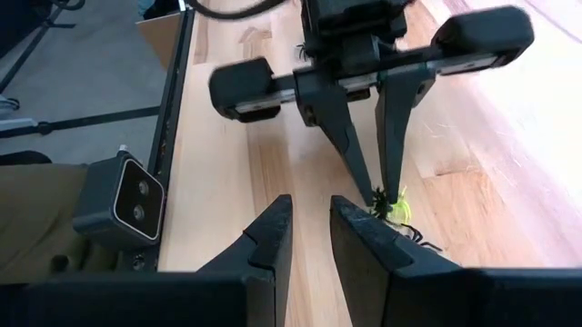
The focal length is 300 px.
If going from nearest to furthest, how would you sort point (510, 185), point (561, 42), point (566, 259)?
1. point (566, 259)
2. point (510, 185)
3. point (561, 42)

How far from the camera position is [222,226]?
0.667 feet

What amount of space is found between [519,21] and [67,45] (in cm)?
262.3

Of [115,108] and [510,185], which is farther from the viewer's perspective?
[115,108]

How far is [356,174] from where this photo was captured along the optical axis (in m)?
0.18

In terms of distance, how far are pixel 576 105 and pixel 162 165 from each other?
33.0 centimetres

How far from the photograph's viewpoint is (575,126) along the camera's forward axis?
0.21 m

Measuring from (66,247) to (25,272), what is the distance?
1.16 inches

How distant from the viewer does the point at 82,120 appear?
1.54 metres

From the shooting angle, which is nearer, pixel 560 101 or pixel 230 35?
pixel 560 101

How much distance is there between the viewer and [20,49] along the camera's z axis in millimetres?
2095

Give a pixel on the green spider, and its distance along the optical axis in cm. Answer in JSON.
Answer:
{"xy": [396, 203], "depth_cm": 19.2}

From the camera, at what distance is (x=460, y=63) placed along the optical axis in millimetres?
180

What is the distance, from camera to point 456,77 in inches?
10.24

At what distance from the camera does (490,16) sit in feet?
0.53

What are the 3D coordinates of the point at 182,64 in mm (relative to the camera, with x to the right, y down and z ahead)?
(-116, -106, 320)

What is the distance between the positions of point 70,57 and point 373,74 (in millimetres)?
2404

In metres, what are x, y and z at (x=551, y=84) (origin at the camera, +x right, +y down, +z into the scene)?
(0.217, -0.064, 0.242)
